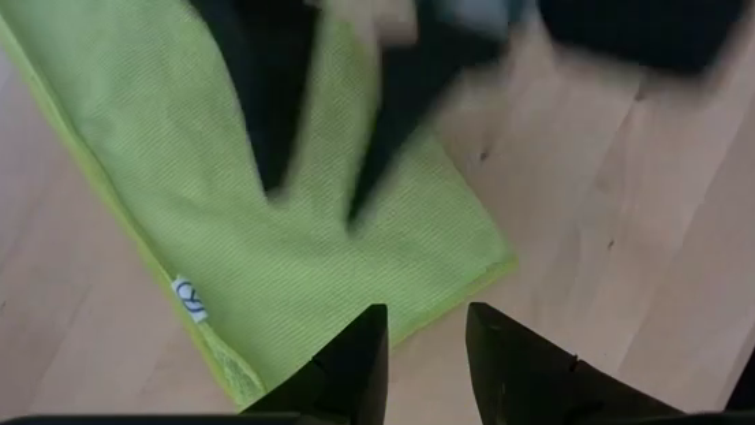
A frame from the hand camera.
Would it be wrong to say the part of the lime green towel at pixel [118, 59] is in the left half of the picture? Answer: no
I want a half-size crop that excludes the part of the lime green towel at pixel [118, 59]. Which half do I discard, right or left? Answer: left
